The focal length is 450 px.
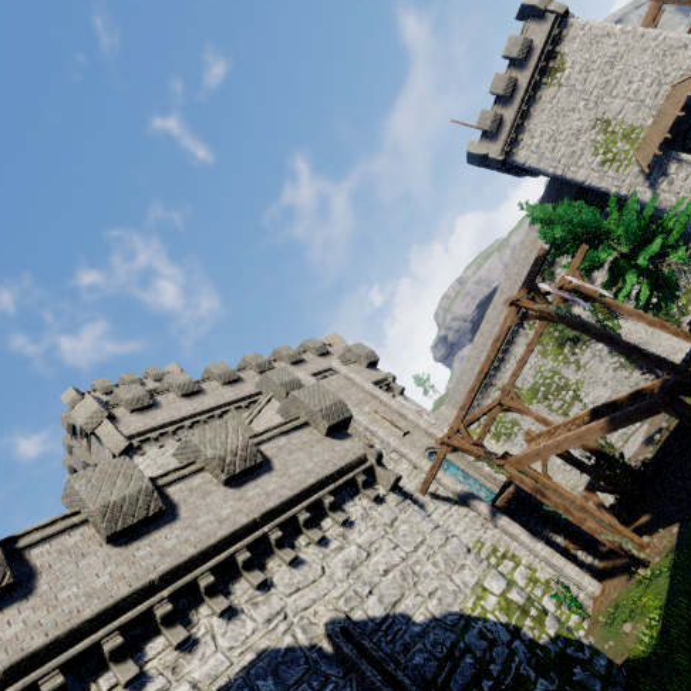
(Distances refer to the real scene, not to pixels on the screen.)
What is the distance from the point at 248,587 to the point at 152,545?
7.51 feet

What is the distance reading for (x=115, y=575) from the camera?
8630mm

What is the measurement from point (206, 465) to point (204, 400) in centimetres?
1567

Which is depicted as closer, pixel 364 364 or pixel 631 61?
pixel 364 364

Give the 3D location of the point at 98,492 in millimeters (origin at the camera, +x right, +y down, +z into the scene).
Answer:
(-5434, 3270, 9617)

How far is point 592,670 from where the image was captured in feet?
33.7

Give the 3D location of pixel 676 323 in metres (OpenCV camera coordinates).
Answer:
(25.68, -1.49, 36.41)

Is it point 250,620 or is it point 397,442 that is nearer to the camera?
point 250,620

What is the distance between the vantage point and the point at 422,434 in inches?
959

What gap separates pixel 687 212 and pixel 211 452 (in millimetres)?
20560

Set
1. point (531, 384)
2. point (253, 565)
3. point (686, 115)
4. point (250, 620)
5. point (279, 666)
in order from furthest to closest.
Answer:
point (531, 384) > point (686, 115) > point (253, 565) > point (250, 620) > point (279, 666)

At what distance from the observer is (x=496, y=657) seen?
9.88 m

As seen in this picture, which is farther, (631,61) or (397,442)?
(631,61)

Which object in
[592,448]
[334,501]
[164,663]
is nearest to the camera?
[164,663]

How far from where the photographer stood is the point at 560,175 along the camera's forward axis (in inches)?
1475

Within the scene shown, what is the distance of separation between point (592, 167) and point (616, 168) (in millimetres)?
1640

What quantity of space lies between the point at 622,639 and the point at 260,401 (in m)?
17.4

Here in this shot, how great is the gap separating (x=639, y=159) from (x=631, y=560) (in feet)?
97.2

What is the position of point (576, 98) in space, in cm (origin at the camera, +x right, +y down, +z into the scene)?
(1713, -1814, 3598)

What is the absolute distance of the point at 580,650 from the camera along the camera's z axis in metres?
10.6

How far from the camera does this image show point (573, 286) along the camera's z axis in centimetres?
2028

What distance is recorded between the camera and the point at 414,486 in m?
20.4

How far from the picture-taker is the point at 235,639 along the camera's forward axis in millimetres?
8644
